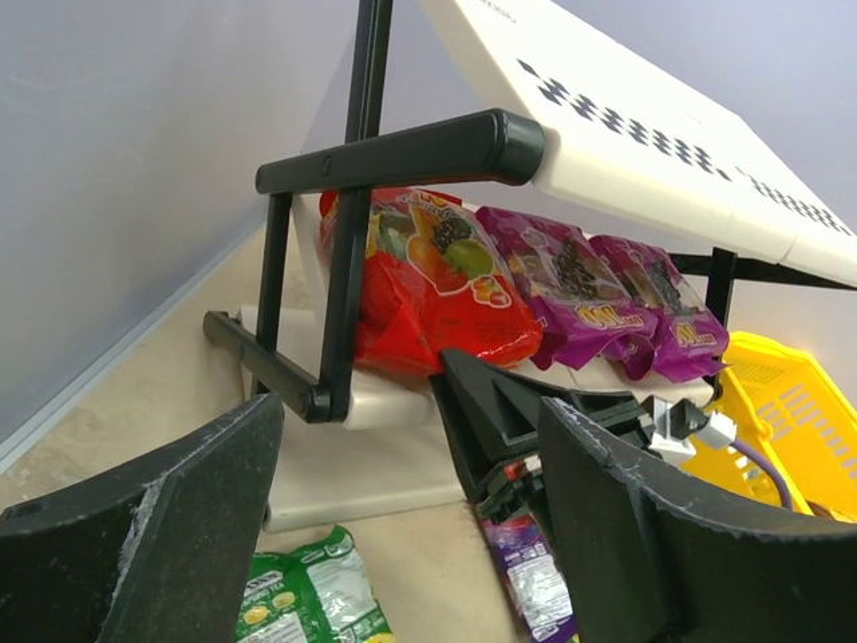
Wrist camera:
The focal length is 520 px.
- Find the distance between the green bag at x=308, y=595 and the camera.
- 43.9 centimetres.
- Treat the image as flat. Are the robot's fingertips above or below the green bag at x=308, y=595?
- Above.
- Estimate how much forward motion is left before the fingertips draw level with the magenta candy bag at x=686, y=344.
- 23.8 centimetres.
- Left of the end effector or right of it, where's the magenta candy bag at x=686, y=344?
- Right.
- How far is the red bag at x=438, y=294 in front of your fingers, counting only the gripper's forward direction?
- 17.0 centimetres.
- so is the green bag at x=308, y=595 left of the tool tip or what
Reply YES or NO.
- YES.
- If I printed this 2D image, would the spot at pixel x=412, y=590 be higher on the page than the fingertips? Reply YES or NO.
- NO.
